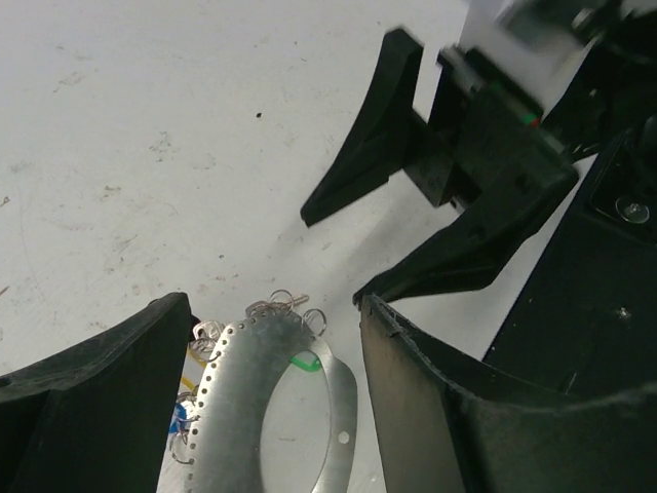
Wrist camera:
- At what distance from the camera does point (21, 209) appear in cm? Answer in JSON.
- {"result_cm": 38.2}
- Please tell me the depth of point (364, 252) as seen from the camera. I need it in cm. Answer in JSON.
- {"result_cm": 39.6}
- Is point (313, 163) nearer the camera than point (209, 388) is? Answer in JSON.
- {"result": false}
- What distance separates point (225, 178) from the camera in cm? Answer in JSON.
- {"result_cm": 41.7}
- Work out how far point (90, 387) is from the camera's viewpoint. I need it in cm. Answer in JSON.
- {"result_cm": 7.3}
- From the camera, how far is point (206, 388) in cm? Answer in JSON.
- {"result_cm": 32.9}
